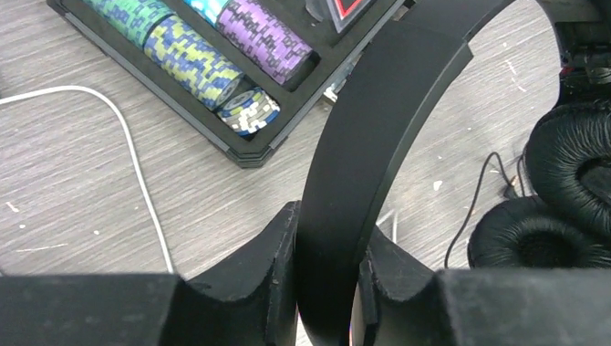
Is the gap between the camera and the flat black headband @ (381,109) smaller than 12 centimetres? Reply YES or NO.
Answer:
YES
